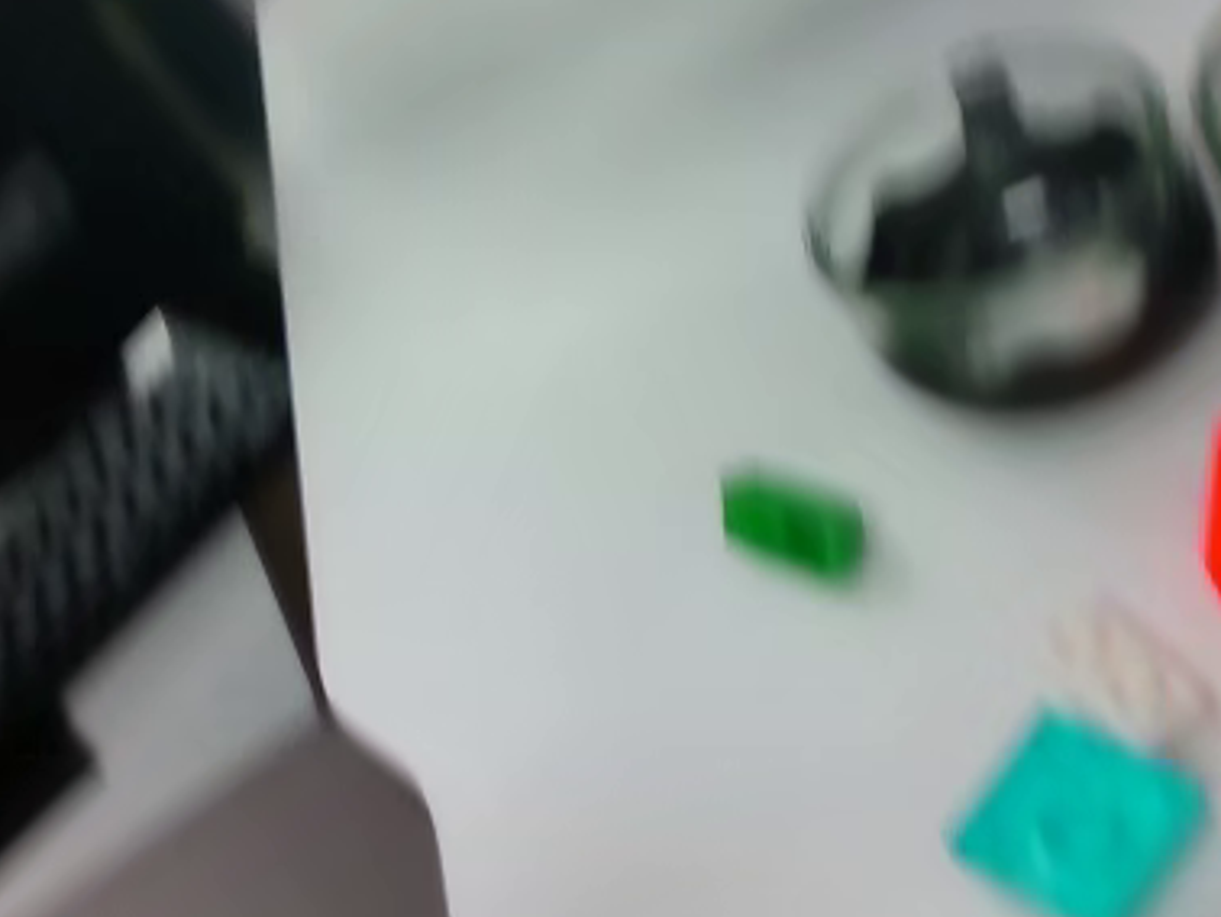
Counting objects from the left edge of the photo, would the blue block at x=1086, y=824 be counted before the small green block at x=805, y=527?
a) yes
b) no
b) no
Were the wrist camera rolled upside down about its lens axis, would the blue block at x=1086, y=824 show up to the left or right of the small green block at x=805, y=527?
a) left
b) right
a) left
